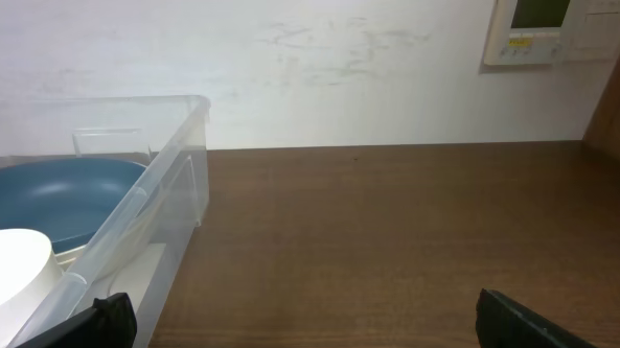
How much more forward travel do the fingers need to be level with the dark blue bowl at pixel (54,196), in mm? Reply in plain English.

Counting only the direction the gripper points, the dark blue bowl is ahead of the jaw tips by 291 millimetres.

Measure the sideways offset of the dark blue bowl from the jaws. (Unit: mm) Reply in plain English.

Measured left/right from the fingertips, the dark blue bowl sits 295 millimetres to the left.

